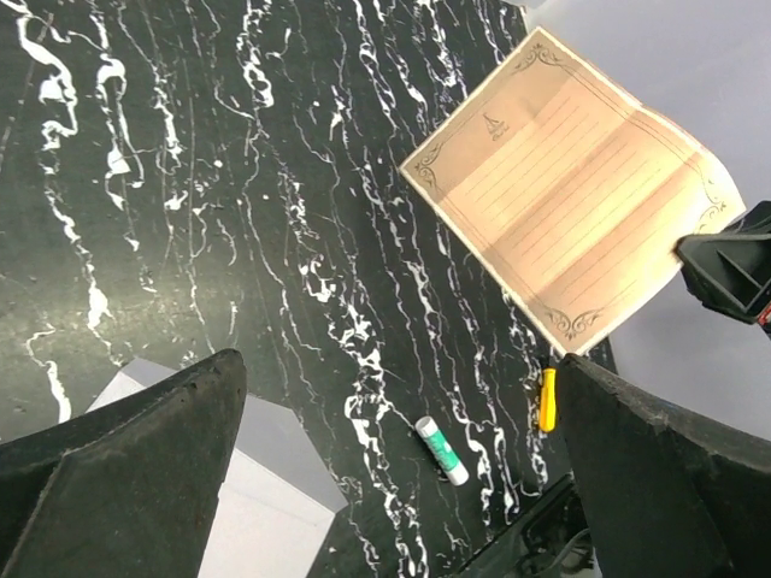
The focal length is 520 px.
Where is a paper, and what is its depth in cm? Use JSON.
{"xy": [563, 177], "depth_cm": 42.0}
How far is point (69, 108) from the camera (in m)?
0.371
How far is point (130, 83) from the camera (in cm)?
40.4
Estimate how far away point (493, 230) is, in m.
0.435
